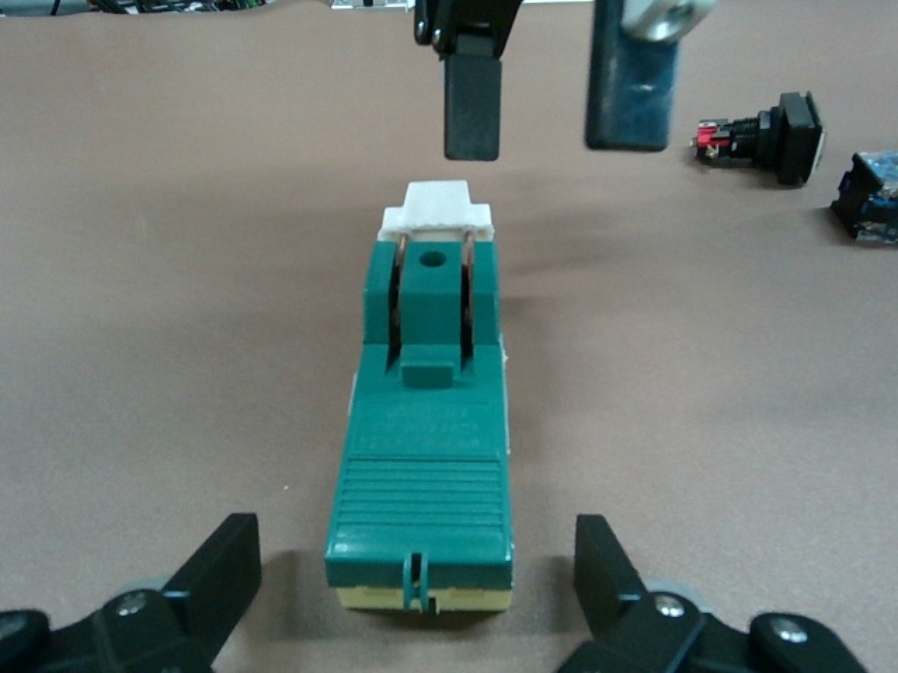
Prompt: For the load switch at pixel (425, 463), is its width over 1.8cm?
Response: yes

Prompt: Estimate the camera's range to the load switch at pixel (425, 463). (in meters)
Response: Somewhere near 0.139m.

